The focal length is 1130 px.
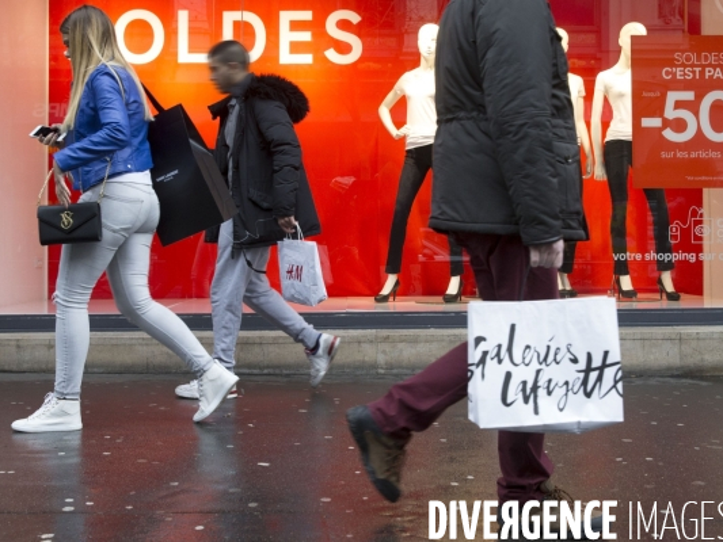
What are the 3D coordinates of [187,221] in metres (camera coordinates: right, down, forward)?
(-0.87, -0.25, 5.69)

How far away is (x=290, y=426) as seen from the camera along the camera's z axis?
18.9ft

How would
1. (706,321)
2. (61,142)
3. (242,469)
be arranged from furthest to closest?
(706,321) → (61,142) → (242,469)

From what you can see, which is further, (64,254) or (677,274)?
(677,274)

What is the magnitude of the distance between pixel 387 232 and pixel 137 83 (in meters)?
3.94

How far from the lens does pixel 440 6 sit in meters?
9.04

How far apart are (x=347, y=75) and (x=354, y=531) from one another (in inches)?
240

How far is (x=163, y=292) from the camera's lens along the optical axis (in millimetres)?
9191

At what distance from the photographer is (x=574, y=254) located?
28.6 ft

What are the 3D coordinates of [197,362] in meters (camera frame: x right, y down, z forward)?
(-0.84, 0.47, 5.77)

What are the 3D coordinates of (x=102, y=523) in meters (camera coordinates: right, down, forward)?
(-0.89, 0.87, 3.89)

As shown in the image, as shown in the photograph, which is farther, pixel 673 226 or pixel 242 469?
pixel 673 226

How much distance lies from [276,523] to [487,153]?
4.75 feet

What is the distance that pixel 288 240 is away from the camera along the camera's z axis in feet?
21.5

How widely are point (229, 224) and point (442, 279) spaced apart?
2683 millimetres

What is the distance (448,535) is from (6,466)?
2.08m

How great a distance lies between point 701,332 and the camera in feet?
25.3

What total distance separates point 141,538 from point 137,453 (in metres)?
1.40

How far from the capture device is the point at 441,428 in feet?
18.5

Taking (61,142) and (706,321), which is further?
(706,321)

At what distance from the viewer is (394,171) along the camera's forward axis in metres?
9.29

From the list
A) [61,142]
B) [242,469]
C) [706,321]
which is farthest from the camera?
[706,321]

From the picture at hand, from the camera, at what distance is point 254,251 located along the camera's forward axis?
21.6 ft
